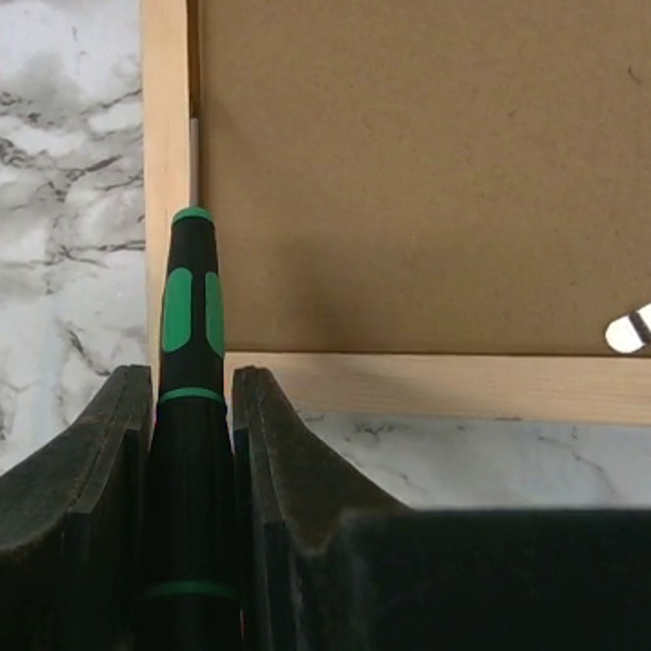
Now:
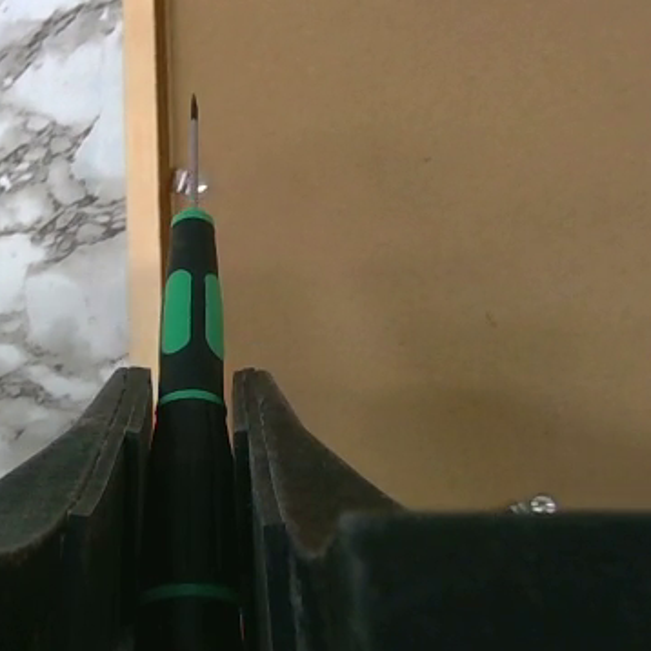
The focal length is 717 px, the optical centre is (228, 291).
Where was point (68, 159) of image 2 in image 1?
out of view
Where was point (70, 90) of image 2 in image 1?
out of view
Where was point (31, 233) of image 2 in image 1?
out of view
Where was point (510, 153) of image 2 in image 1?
out of view
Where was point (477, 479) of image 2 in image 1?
[592, 212]
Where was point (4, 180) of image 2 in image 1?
out of view
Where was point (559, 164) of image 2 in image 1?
out of view
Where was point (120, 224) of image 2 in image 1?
out of view
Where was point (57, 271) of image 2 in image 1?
out of view
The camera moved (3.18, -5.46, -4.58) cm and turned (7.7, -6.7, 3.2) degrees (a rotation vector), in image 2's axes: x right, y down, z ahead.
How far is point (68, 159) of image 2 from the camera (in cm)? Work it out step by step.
In image 1: out of view, so can't triangulate
Depth by eye: about 30.5 cm
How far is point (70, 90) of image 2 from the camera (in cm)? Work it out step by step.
In image 1: out of view, so can't triangulate
Depth by eye: about 30.8 cm
